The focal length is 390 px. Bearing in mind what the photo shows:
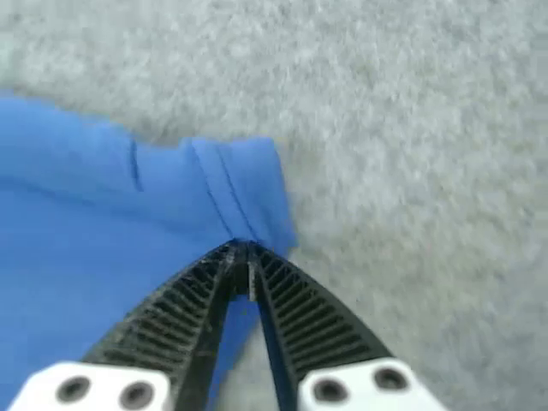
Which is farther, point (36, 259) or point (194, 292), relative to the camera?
point (36, 259)

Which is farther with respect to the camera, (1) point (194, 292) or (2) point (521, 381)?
(2) point (521, 381)

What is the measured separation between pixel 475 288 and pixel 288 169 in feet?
0.26

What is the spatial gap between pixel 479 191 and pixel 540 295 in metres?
0.04

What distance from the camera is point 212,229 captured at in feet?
0.44

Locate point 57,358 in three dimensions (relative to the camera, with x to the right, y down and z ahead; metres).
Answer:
(-0.074, 0.055, 0.137)

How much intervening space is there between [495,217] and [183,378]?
11.8cm

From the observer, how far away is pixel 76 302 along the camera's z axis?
0.444 feet

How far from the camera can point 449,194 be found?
137 millimetres

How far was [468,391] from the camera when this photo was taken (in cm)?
14.3

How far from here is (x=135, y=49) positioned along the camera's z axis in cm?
13.3

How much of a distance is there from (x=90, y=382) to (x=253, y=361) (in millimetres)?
77

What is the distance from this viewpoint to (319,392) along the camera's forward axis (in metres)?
0.07

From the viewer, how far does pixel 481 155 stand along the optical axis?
13.6cm

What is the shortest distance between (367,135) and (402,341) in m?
0.07

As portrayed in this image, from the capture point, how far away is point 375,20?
0.13m

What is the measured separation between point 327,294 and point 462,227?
6.6 centimetres

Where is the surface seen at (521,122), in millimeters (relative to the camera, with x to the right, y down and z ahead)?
(87, -28, 135)

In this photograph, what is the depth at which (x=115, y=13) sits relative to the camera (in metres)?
0.13

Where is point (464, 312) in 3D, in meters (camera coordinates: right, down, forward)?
(0.070, 0.040, 0.141)
